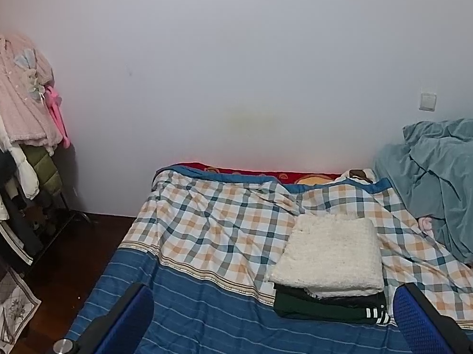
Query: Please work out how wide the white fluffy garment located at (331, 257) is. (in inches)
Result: Close to 13 inches.
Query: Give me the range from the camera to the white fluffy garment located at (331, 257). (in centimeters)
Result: It's 92 centimeters away.
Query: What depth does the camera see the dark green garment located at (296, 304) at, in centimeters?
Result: The depth is 97 centimeters.
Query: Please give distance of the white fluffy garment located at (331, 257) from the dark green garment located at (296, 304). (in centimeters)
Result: About 21 centimeters apart.
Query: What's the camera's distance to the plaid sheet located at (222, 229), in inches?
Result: I'd estimate 54 inches.
